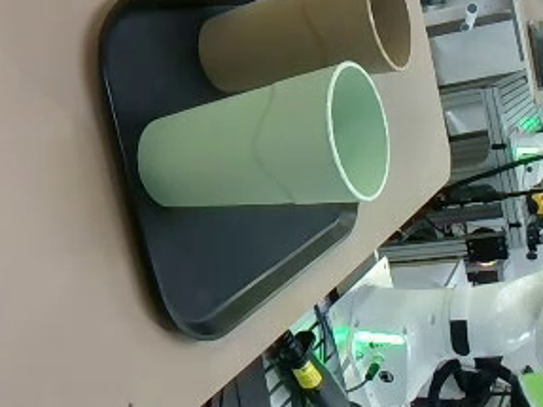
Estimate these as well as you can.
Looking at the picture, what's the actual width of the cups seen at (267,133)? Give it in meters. 0.072 m.
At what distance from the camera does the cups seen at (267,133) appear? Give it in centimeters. 40.5 cm.
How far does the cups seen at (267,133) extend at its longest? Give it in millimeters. 170 mm.
